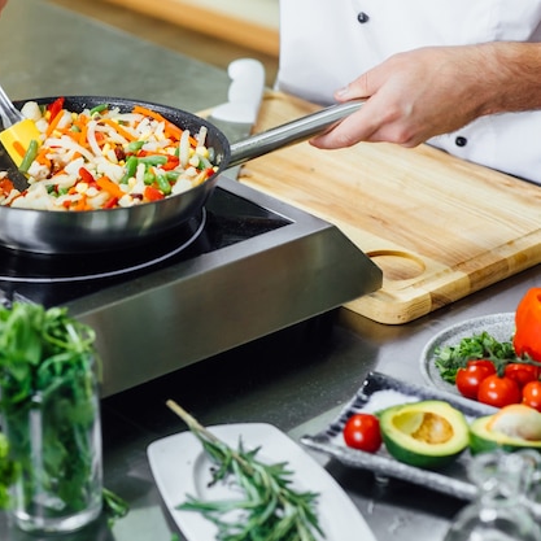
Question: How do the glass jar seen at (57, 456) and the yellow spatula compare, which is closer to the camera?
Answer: The glass jar

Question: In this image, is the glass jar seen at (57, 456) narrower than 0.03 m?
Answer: No

